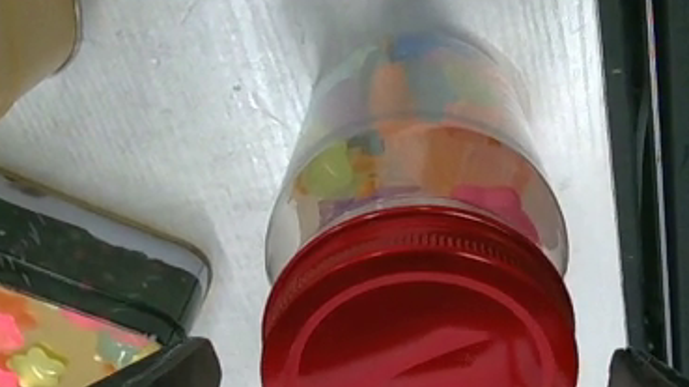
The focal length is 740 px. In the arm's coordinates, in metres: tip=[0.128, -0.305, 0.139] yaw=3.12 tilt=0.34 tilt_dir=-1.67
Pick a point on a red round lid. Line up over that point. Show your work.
Red round lid: pixel (421, 363)
Going straight down, the gripper lands at: (410, 363)
Gap right in the picture ≈ 0.002 m
Gap up in the picture ≈ 0.006 m
Picture right, in the arm's axes = (cos(yaw), sin(yaw)) = (cos(3.12), sin(3.12)) = (-1.000, 0.022)
Picture up, in the arm's axes = (-sin(yaw), cos(yaw)) = (-0.022, -1.000)
Move = gap right × picture right + gap up × picture up = 0.002 × (-1.000, 0.022) + 0.006 × (-0.022, -1.000) = (-0.002, -0.006) m
Goal = tip + move = (0.128, -0.305) + (-0.002, -0.006) = (0.126, -0.311) m
Length of the move = √((-0.002)² + (-0.006)²) = 0.006 m
Lined up before moving (within 0.02 m)? 0.006 < 0.02, so yes
